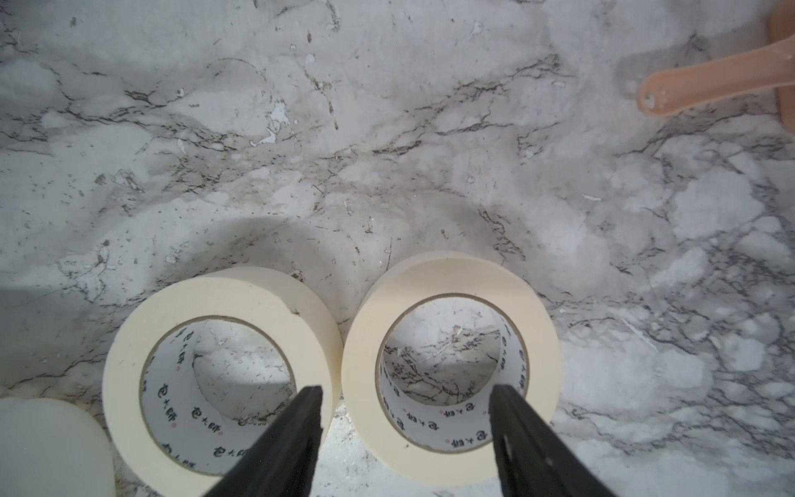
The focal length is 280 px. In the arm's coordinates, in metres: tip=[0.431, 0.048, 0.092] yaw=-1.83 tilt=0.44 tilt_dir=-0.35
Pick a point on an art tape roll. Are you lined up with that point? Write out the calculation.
Art tape roll: pixel (432, 442)
Going straight down, the gripper lands at: (393, 329)
Error right in the image ≈ 0.021 m
Error up in the image ≈ -0.048 m
Image right, in the arm's axes = (cos(yaw), sin(yaw)) = (cos(-1.83), sin(-1.83)) = (-0.256, -0.967)
Image up, in the arm's axes = (-sin(yaw), cos(yaw)) = (0.967, -0.256)
Move = error right × image right + error up × image up = 0.021 × (-0.256, -0.967) + (-0.048) × (0.967, -0.256) = (-0.052, -0.008) m
Target = tip + move = (0.431, 0.048) + (-0.052, -0.008) = (0.379, 0.040) m
Distance to move = √((-0.052)² + (-0.008)²) = 0.053 m
Lined up (within 0.02 m)? 0.053 ≥ 0.02, so no
